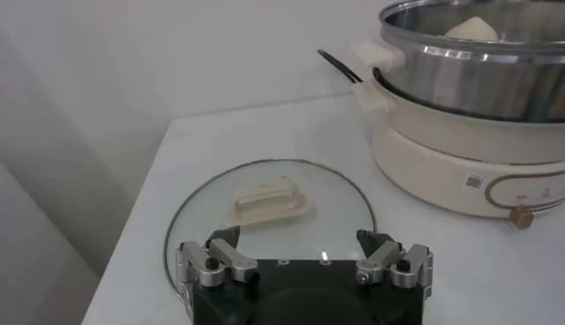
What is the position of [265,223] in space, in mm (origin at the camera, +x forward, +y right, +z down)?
(385, -23, 74)

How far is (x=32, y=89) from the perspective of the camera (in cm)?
58.9

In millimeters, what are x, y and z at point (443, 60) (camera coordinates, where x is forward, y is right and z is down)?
(294, 164, -109)

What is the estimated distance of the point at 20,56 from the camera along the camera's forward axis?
0.553 m

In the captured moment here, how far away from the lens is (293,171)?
1.539 feet

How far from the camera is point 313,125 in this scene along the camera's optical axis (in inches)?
23.14

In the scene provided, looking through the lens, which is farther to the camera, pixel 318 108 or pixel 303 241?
pixel 318 108

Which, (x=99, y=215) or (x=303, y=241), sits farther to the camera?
(x=99, y=215)

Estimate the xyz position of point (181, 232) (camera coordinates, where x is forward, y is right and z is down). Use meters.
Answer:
(0.392, -0.137, 0.088)

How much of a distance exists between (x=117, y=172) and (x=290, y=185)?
0.559m

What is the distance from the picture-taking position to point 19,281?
54.9cm

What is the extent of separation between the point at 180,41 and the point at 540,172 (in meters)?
0.604

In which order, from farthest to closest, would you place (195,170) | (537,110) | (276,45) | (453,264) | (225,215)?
(276,45)
(195,170)
(225,215)
(453,264)
(537,110)

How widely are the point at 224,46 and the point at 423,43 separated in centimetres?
40.7

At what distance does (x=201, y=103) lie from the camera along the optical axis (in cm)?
65.5

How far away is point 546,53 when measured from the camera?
0.820ft

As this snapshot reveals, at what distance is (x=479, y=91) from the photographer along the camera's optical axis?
287mm

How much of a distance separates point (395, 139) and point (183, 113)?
47.4cm

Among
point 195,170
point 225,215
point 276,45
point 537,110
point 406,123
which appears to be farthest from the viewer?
point 276,45

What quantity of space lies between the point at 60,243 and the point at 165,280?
50.1cm

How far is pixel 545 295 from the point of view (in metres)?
0.288

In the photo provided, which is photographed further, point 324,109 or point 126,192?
point 126,192

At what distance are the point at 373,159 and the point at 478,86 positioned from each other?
0.213 metres
